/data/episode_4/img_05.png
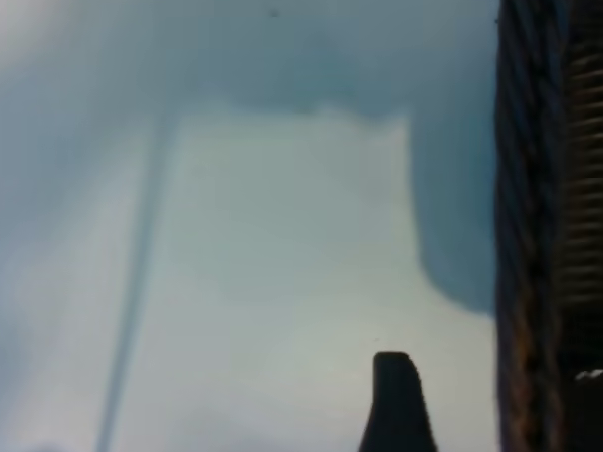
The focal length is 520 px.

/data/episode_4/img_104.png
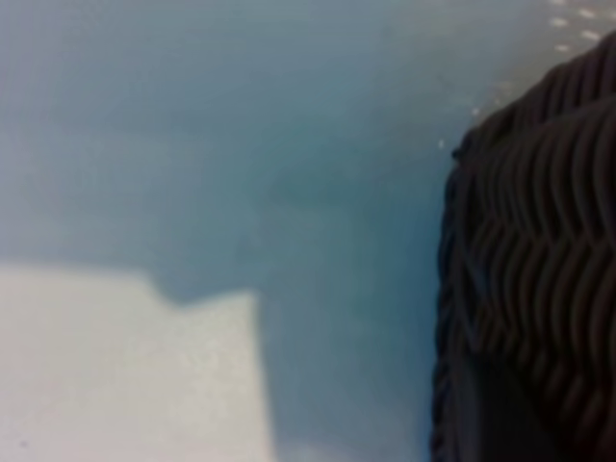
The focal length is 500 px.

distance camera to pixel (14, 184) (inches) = 4.2
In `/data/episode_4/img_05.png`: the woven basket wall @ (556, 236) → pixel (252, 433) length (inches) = 6.5
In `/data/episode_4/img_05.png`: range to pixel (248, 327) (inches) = 9.5
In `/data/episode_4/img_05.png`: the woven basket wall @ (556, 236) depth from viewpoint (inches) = 8.7
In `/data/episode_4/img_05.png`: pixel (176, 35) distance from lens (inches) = 8.5
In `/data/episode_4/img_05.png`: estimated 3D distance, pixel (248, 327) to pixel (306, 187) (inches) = 2.8
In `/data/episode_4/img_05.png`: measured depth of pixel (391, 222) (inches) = 8.9
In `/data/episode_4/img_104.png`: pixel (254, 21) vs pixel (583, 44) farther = pixel (583, 44)
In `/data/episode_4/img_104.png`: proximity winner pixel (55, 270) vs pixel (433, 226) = pixel (55, 270)
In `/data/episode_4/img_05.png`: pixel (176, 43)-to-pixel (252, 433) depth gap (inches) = 1.3
